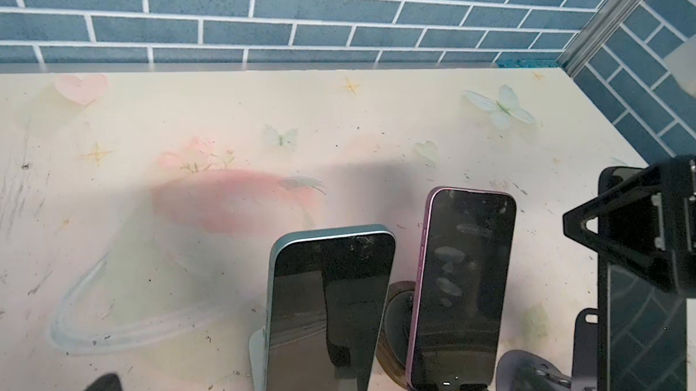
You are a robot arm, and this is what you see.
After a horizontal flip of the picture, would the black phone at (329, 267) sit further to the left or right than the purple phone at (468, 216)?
right

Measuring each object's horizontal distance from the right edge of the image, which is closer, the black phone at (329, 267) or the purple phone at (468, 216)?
the purple phone

